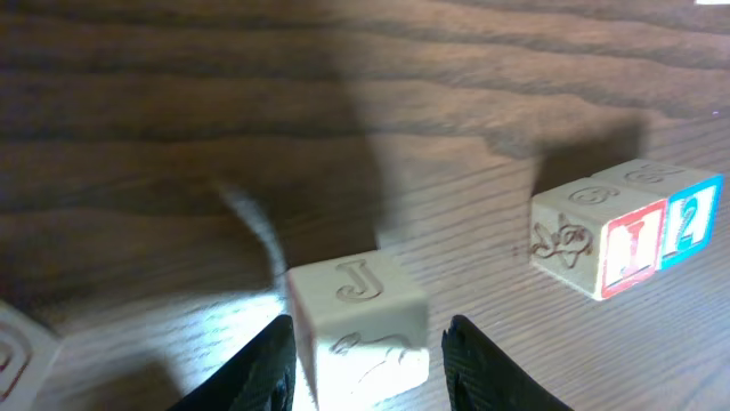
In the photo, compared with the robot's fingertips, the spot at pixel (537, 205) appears higher.
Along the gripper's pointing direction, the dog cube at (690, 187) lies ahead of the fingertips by 1.7 in.
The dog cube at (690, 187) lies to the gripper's right.
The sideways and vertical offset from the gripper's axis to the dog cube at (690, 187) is 4.3 in to the right and 0.9 in up.
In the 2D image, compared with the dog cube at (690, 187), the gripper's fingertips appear lower.
